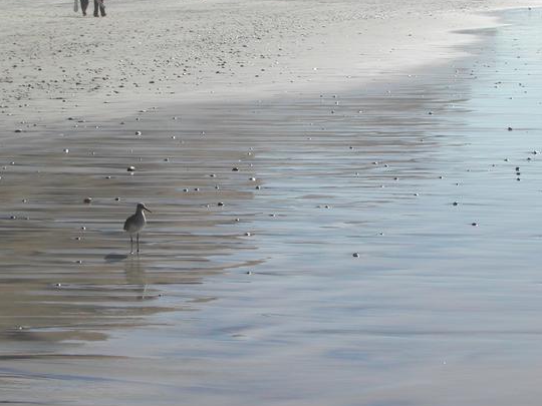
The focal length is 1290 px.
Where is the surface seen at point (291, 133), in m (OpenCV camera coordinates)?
(0.24, -0.81, 15.07)

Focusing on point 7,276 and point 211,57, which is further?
point 211,57

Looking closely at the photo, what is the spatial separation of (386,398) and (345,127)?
10101mm

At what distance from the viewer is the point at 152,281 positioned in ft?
26.2

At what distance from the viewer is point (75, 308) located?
7.29 meters

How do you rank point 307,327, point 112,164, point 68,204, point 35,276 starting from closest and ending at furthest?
point 307,327 < point 35,276 < point 68,204 < point 112,164

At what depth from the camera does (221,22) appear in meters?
41.8

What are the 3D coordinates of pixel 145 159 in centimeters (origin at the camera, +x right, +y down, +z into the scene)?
(-128, -44, 1311)

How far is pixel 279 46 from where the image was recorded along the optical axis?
3046cm

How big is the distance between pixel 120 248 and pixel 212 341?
2.46 m

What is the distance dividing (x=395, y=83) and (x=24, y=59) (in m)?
8.01

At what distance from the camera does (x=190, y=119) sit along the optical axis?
1649 cm

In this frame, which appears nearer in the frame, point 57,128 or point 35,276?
point 35,276

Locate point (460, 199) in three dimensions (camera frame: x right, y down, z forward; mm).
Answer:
(1575, -25, 10716)

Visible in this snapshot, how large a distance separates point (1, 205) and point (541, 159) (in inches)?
213

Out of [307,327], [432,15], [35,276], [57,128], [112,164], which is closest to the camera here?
[307,327]

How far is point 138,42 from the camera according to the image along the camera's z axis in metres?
30.8

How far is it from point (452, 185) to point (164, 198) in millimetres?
2560

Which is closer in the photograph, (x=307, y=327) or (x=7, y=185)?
(x=307, y=327)

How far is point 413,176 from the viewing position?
1188cm

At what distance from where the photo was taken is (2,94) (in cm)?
1908

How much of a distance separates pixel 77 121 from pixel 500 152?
218 inches

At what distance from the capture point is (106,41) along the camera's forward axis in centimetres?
3105
